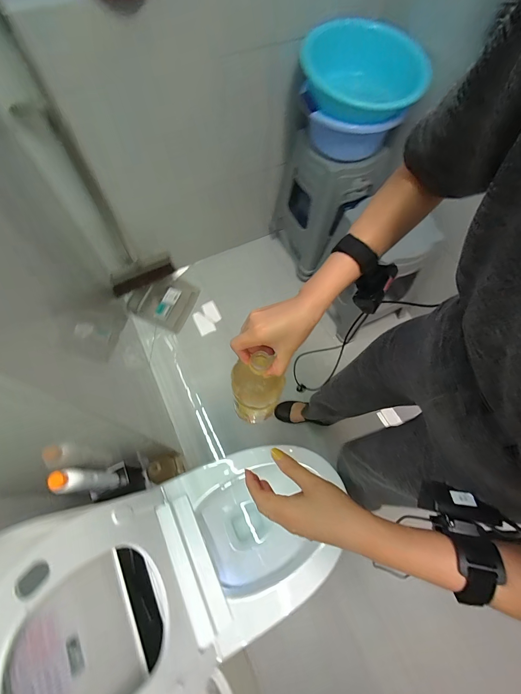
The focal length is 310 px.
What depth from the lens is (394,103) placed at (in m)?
0.876

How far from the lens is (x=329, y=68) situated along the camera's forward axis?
0.933 meters

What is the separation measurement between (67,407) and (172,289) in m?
0.662

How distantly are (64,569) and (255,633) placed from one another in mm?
444

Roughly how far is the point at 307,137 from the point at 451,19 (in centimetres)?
59.5

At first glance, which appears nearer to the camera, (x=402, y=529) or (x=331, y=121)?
(x=402, y=529)

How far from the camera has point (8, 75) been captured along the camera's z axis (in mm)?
701

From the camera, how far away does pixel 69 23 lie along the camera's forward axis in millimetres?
693

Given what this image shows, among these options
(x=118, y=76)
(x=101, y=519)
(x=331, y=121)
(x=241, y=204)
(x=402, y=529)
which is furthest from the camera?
(x=241, y=204)

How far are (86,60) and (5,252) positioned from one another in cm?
61.3

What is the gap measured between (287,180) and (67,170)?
2.544 ft

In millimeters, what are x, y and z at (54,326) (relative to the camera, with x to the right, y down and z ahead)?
(-788, -77, 1188)

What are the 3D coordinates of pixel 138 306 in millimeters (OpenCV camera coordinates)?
(-544, -182, 1381)

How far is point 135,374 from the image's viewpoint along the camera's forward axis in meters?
1.350

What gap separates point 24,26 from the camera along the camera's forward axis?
66.1cm

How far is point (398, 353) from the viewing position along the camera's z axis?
552 mm

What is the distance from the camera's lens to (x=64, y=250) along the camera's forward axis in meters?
1.144

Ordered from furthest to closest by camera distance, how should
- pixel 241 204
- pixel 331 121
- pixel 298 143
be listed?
pixel 241 204
pixel 298 143
pixel 331 121

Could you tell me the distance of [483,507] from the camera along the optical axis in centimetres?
30.7

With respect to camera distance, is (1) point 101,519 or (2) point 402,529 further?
(1) point 101,519

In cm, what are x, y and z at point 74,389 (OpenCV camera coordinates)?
(-73.8, 16.9, 122.9)

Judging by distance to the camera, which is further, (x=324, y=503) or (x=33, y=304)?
(x=33, y=304)

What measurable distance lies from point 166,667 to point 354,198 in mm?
1375
